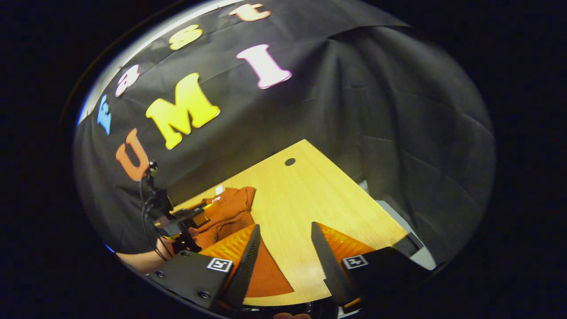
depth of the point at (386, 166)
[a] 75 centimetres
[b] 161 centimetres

a

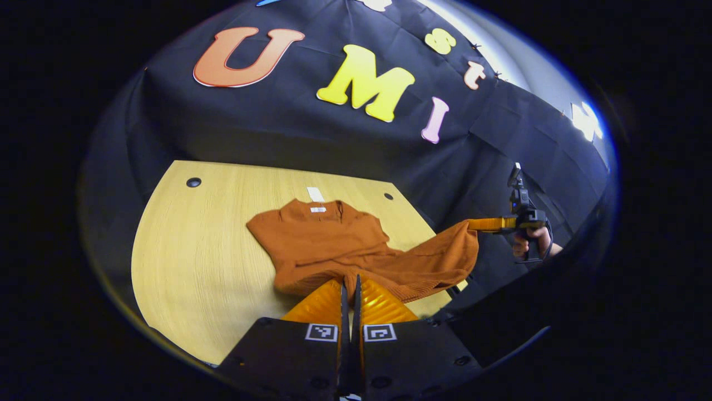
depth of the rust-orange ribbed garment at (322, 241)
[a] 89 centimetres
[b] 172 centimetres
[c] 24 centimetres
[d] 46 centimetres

d

